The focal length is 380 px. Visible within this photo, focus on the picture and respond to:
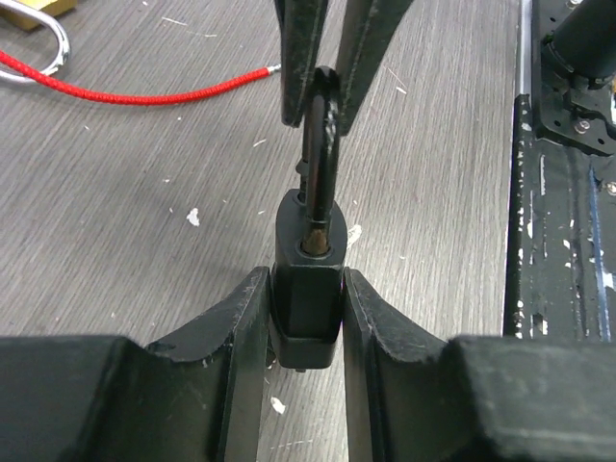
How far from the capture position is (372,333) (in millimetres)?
83

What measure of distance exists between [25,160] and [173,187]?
7.7 cm

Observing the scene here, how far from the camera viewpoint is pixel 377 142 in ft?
0.852

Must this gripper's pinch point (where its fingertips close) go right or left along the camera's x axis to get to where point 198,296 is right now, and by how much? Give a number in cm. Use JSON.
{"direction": "left", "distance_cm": 5.3}

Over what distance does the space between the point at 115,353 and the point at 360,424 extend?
0.052 meters

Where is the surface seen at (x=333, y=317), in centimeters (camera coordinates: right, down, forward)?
(0.9, 2.9, 12.9)

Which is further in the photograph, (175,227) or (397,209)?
(397,209)

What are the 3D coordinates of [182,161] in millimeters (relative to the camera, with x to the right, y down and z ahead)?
(-73, -41, 219)

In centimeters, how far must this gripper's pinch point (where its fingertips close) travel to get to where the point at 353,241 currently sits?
8.1

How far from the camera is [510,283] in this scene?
0.790ft

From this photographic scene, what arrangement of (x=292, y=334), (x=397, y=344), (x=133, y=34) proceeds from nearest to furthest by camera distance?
(x=397, y=344) < (x=292, y=334) < (x=133, y=34)

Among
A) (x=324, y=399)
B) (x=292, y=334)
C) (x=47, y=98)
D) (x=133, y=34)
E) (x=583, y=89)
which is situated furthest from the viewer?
(x=583, y=89)

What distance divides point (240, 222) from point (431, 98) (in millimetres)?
183

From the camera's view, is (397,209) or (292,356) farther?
(397,209)

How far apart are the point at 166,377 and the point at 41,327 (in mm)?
166

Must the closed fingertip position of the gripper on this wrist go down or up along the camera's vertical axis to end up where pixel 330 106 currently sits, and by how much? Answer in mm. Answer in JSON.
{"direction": "up", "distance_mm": 51}

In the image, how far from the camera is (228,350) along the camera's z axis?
70 mm

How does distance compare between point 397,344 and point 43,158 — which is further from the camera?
point 43,158

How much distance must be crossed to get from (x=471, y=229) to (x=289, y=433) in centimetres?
16.7

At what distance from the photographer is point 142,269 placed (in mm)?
190

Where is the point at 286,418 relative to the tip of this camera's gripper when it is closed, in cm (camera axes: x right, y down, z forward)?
(-0.8, 7.0, 2.7)

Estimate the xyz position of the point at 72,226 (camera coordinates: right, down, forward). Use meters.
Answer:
(-0.120, -0.003, 0.190)

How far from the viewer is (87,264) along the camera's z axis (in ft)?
0.605

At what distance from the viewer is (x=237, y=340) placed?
7.9cm

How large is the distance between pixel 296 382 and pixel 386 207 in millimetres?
118

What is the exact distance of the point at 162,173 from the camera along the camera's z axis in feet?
0.700

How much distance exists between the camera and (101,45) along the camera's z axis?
0.788ft
